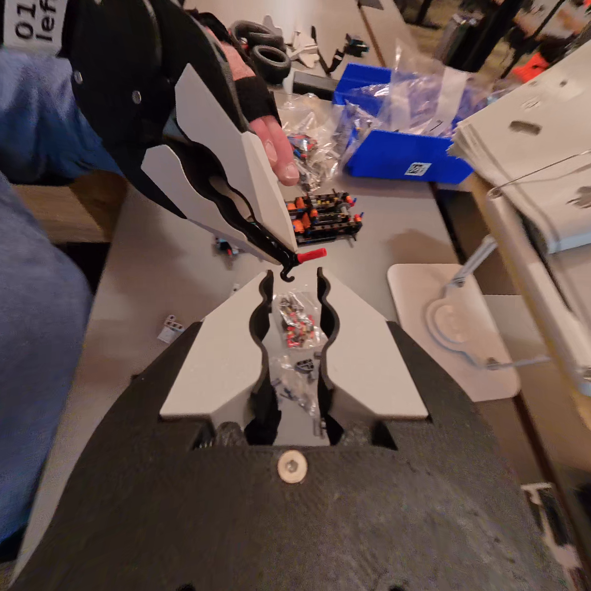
Prompt: In this image, which is closer: the point at x=480, y=229 or the point at x=468, y=310?
(a) the point at x=468, y=310
(b) the point at x=480, y=229
Response: (a) the point at x=468, y=310

Prompt: Would you say the point at x=126, y=279 lies more than 27 cm from where the camera is?
(a) Yes
(b) No
Response: (a) Yes

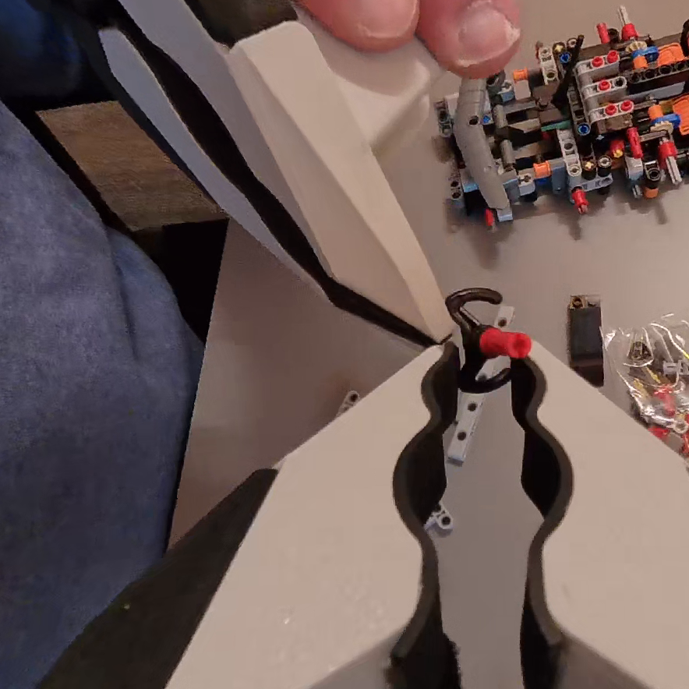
Prompt: In this image, which is closer: the point at x=212, y=600 or the point at x=252, y=148?
(a) the point at x=252, y=148
(b) the point at x=212, y=600
Response: (b) the point at x=212, y=600

Prompt: Would you say the point at x=330, y=503 lies more than 3.7 cm from where the camera is?
(a) Yes
(b) No
Response: (a) Yes

